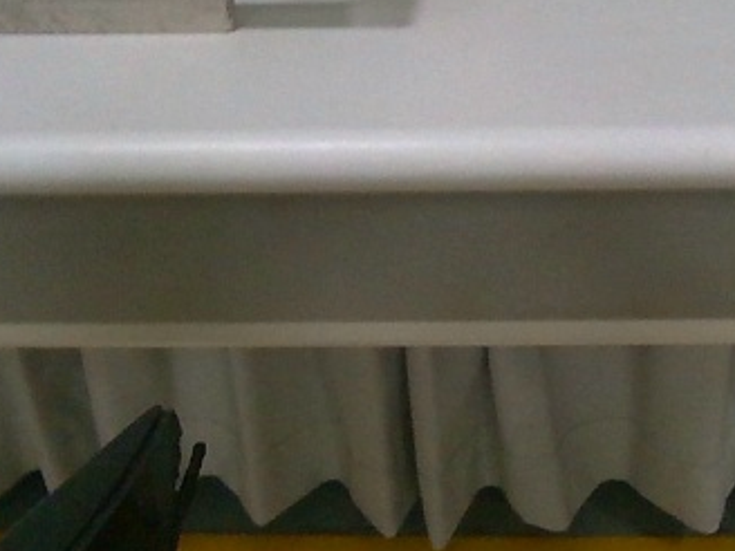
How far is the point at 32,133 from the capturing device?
35.4 cm

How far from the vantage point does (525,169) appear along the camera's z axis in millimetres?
366

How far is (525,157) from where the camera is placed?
36.2 centimetres

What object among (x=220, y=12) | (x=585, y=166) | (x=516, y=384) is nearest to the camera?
(x=585, y=166)

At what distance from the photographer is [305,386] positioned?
0.940 meters

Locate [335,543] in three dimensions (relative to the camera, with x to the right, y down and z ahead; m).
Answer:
(-0.034, 0.293, 1.006)

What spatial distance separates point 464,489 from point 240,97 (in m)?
0.661

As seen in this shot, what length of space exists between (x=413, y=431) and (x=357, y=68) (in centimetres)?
57.9

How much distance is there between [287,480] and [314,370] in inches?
5.24

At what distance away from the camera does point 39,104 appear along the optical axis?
38.5cm

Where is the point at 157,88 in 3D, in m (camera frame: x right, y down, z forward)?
(-0.090, -0.081, 0.385)

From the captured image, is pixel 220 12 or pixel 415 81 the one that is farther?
pixel 220 12

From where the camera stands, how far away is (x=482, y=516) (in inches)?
39.98

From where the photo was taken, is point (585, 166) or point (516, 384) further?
point (516, 384)

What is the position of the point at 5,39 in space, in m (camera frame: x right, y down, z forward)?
(-0.178, -0.117, 0.444)

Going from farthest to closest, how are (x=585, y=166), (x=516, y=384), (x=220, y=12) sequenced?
(x=516, y=384)
(x=220, y=12)
(x=585, y=166)

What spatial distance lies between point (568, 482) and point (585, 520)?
0.069 m

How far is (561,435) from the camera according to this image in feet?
3.073

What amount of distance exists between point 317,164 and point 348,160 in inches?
0.52

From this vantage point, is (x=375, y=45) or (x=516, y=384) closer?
(x=375, y=45)

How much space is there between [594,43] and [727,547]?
29.05 inches

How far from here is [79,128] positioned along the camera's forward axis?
357mm

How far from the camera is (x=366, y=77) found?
1.259 feet
